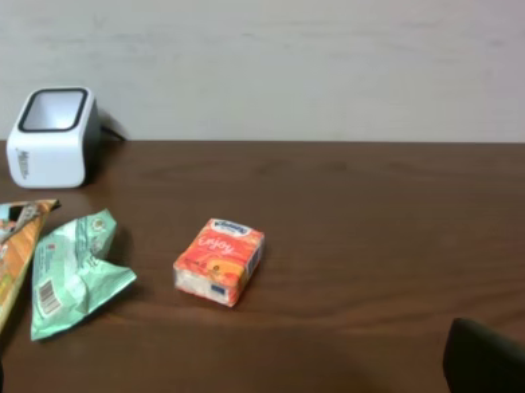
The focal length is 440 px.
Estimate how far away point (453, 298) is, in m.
0.33
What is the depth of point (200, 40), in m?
0.55
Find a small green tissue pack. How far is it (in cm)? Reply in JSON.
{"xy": [78, 279], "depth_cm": 30.9}
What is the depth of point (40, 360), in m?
0.30
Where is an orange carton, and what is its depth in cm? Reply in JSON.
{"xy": [215, 264], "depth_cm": 33.1}
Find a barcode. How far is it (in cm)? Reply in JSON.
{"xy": [49, 303], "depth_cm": 30.9}
